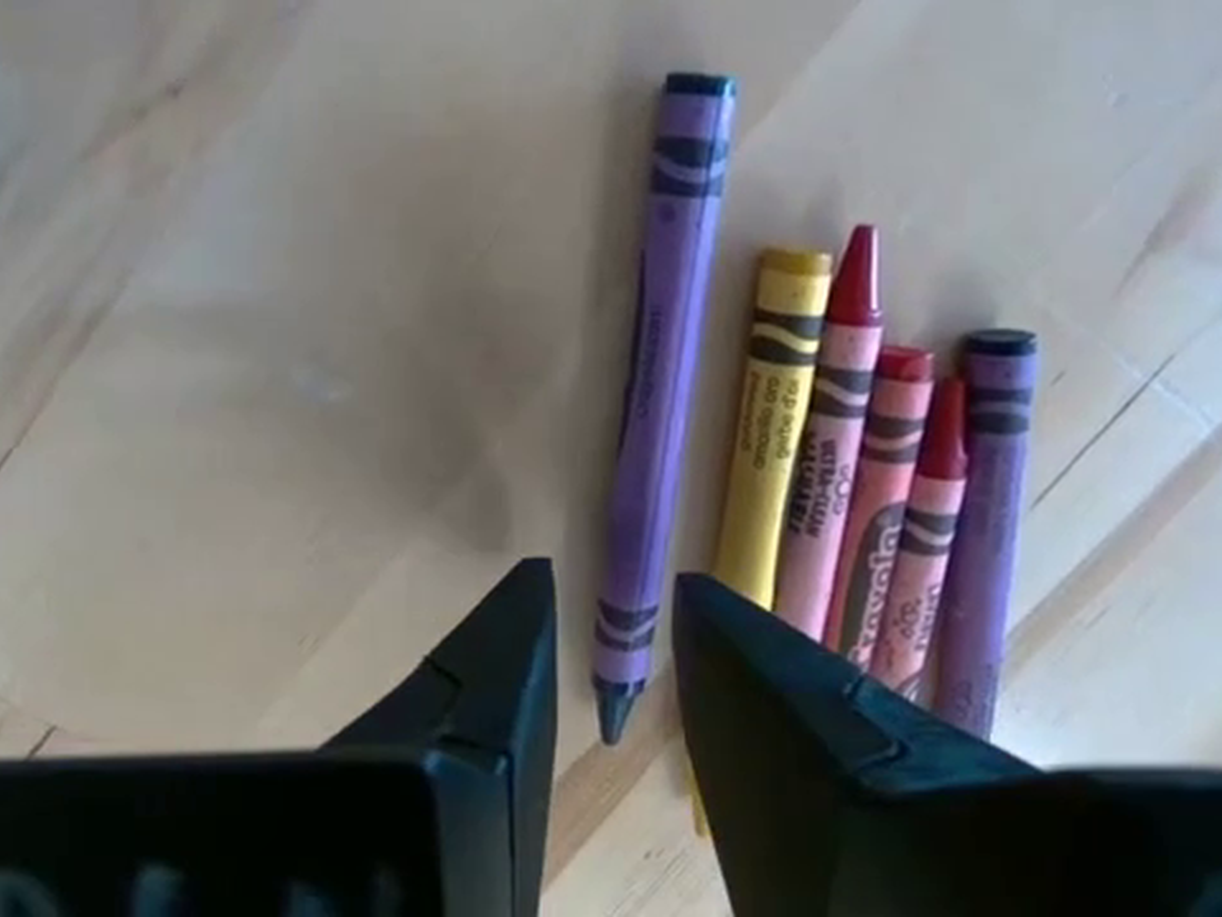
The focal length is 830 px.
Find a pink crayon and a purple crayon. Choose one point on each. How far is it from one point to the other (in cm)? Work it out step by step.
Pink crayon: pixel (851, 342), depth ~ 10.7 cm
Purple crayon: pixel (698, 98), depth ~ 9.6 cm
Gap across the image ~ 3.4 cm
Depth gap = 10.7 - 9.6 = 1.1 cm
Distance = sqrt(gap across the image**2 + depth gap**2) = sqrt(3.4**2 + 1.1**2) = 3.6 cm
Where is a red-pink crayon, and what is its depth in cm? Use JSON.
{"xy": [902, 396], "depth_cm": 11.1}
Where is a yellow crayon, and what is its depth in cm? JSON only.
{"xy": [793, 271], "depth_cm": 10.3}
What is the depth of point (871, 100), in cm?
10.3
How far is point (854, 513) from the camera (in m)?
0.12
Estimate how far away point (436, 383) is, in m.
0.11
